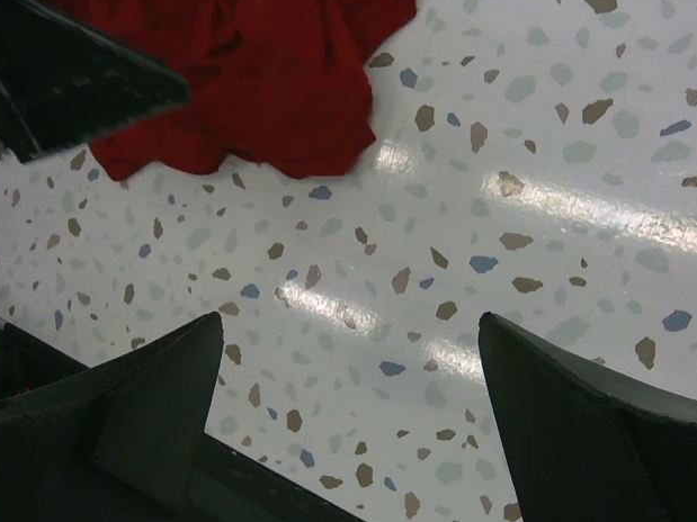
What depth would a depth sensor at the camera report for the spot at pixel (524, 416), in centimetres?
11.0 centimeters
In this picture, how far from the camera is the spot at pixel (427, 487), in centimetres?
32.1 centimeters
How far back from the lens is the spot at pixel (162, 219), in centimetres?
40.7 centimeters
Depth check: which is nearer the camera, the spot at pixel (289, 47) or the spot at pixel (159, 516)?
the spot at pixel (159, 516)
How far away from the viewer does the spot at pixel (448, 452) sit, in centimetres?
31.6 centimeters
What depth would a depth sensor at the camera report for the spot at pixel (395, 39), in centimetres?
32.8 centimeters
